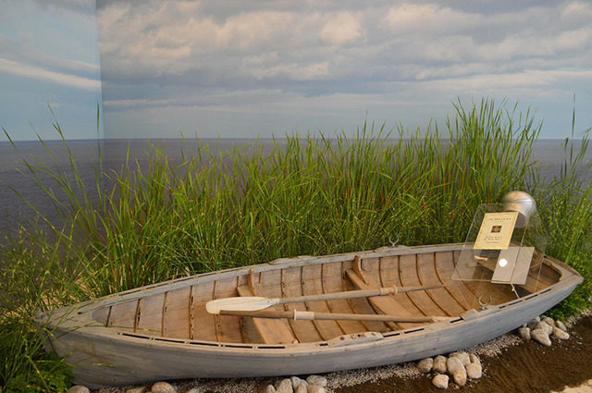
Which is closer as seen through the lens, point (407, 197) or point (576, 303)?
point (576, 303)

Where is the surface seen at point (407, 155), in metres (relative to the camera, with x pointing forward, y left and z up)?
(3.71, -1.00, 0.37)

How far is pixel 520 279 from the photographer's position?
96.7 inches

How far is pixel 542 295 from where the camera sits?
2.33 m

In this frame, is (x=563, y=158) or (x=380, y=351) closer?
(x=380, y=351)

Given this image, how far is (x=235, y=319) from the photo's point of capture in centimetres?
224

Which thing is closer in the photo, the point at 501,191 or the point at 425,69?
the point at 501,191

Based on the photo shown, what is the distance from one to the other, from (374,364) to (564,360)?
1259 millimetres

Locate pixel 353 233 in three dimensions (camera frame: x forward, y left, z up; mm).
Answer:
(3014, -422, -270)

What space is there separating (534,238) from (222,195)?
200 cm

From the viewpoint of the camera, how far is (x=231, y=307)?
6.68 ft

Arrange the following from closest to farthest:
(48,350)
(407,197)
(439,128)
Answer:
(48,350) → (407,197) → (439,128)

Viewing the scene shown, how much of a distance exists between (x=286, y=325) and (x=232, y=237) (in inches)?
27.8

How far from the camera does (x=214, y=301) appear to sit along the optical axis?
207 cm

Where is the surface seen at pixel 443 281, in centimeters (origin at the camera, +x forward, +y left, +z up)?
(285, -102, -59)

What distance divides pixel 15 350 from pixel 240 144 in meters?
2.89

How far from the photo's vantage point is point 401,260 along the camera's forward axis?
2.87m

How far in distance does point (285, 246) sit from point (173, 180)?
1.02 meters

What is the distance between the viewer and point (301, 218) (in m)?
2.93

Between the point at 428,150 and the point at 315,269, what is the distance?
1811 millimetres

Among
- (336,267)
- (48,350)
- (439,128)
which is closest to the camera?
(48,350)

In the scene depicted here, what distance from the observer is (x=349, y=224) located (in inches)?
118

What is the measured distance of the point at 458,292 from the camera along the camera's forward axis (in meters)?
2.75
